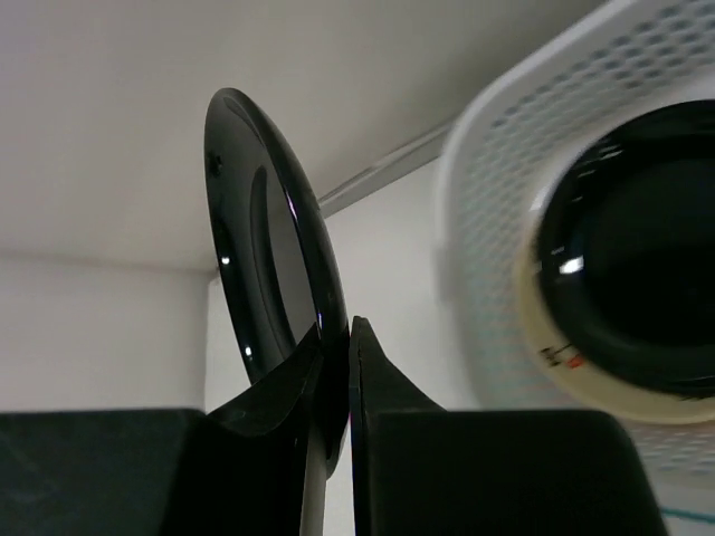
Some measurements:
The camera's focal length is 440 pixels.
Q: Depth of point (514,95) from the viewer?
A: approximately 10.8 in
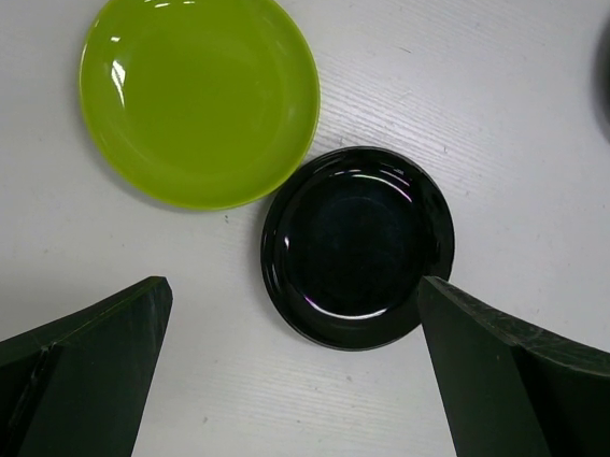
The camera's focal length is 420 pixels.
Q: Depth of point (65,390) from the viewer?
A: approximately 3.4 in
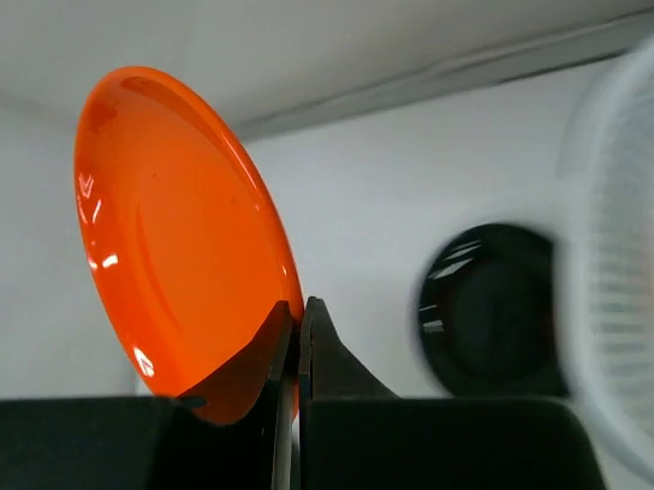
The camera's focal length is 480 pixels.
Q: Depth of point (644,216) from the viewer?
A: approximately 11.8 in
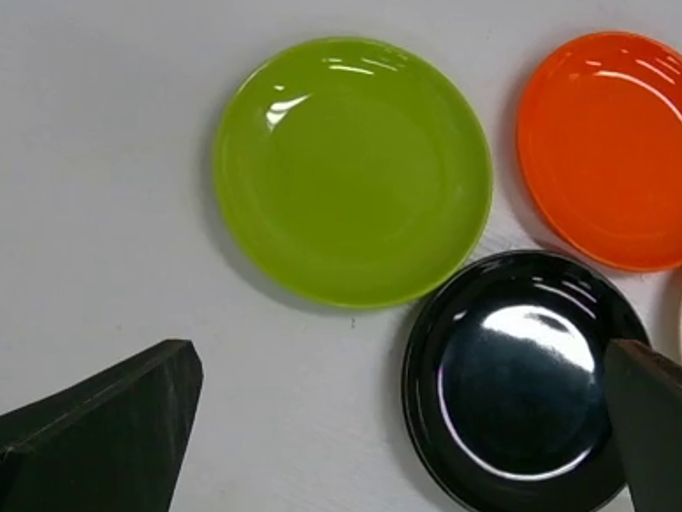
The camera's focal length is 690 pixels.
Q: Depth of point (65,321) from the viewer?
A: approximately 13.8 in
